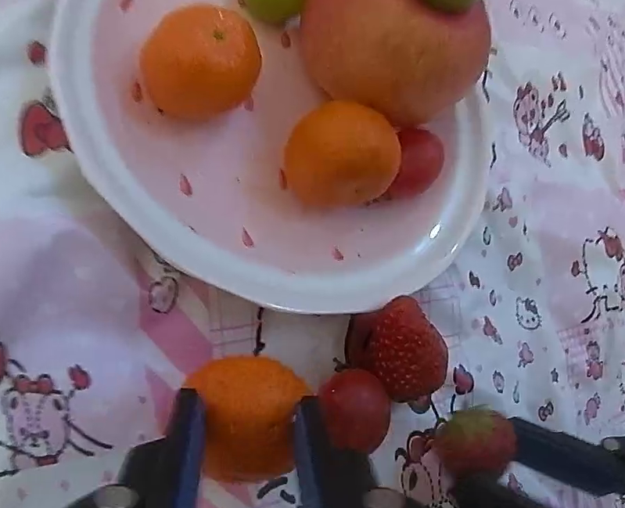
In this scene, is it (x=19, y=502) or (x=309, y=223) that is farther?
(x=309, y=223)

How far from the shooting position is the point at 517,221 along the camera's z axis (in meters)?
0.241

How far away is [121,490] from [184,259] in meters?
0.082

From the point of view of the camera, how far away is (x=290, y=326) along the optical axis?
18.4 centimetres

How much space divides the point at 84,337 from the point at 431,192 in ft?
0.521

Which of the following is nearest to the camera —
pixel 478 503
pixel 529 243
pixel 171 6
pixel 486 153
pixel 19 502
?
pixel 19 502

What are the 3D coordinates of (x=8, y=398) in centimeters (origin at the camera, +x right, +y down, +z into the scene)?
(-9.7, 4.6, 12.8)

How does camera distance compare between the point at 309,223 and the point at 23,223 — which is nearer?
the point at 23,223

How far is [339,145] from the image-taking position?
0.547ft

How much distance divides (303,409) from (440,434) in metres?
0.081

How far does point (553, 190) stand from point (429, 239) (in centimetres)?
11.1

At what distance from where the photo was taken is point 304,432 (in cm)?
10.2

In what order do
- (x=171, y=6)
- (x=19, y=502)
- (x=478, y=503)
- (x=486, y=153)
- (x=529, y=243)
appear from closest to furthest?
(x=19, y=502)
(x=478, y=503)
(x=171, y=6)
(x=486, y=153)
(x=529, y=243)

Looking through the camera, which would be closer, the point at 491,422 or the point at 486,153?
the point at 491,422

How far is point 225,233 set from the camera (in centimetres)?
17.1

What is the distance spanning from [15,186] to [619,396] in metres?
0.355

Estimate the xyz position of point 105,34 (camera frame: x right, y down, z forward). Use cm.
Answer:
(-7.4, -8.4, 15.5)

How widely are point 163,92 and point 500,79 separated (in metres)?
0.194

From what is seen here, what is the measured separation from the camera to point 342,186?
17.5 cm

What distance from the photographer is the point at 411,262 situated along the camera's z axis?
7.69 inches

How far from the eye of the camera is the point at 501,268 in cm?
23.8

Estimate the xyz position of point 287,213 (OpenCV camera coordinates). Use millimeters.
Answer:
(-10, -16, 191)

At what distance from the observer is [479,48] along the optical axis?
170mm
